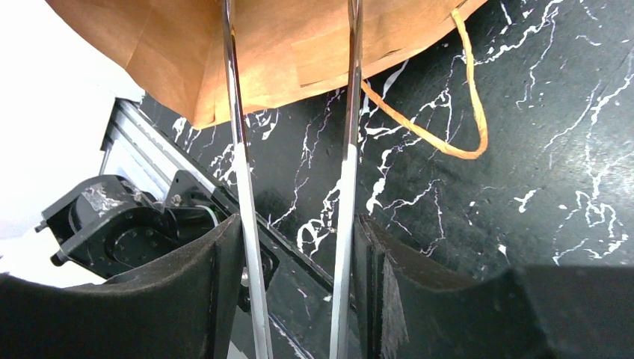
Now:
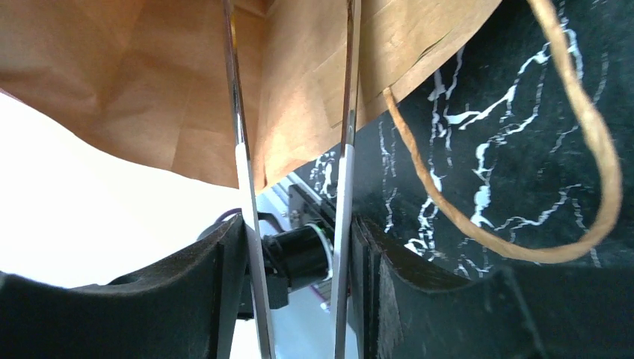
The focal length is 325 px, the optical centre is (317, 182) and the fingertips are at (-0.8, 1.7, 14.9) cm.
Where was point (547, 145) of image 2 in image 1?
[427, 155]
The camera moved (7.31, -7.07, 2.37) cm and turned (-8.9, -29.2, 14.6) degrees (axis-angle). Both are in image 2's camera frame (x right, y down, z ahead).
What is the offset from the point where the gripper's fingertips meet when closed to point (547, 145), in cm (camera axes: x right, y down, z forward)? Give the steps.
In image 1: (427, 155)
Lens distortion: small
With the camera's turn undone = (427, 155) rotated by (8.9, 29.2, -14.6) degrees = (660, 13)
Parallax in y = 13 − 145 = -132 px
Pixels from centre = 13 − 182 = -169 px
Depth = (focal length × move down − pixels from centre × move ahead) ÷ parallax = (325 × (-7.07) − (-169) × 2.37) ÷ (-132) = (-2297.75 − (-400.53)) ÷ (-132) = -1897.22 ÷ (-132) = 14.4 cm
Right of the camera = (x − centre x) × depth ÷ focal length = (547 − 317) × 14.4 ÷ 325 = 10.2 cm
Down from the camera = (y − centre y) × depth ÷ focal length = (145 − 182) × 14.4 ÷ 325 = -1.6 cm
From the fingertips = (right, down, depth) − fingertips = (10.2, -1.6, 14.4) − (-0.8, 1.7, 14.9) = (11.0, -3.3, -0.5) cm
Between the fingers? no
